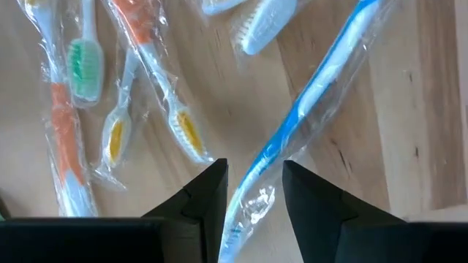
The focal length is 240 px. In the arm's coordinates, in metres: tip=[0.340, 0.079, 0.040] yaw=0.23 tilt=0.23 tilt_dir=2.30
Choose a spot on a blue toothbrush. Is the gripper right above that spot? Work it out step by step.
Blue toothbrush: at (329, 70)
Where the gripper would land: (258, 158)
Gap right in the image: about 0.036 m
Gap up in the image: about 0.050 m
Image right, in the arm's axes = (cos(yaw), sin(yaw)) = (cos(0.23), sin(0.23)) = (0.974, 0.228)
Image up, in the arm's axes = (-sin(yaw), cos(yaw)) = (-0.228, 0.974)
Move = gap right * image right + gap up * image up = 0.036 * (0.974, 0.228) + 0.050 * (-0.228, 0.974) = (0.024, 0.057) m
Goal = tip + move = (0.340, 0.079) + (0.024, 0.057) = (0.364, 0.136) m
Distance to move = sqrt(0.024^2 + 0.057^2) = 0.062 m
Lined up (within 0.02 m)? 0.062 >= 0.02, so no
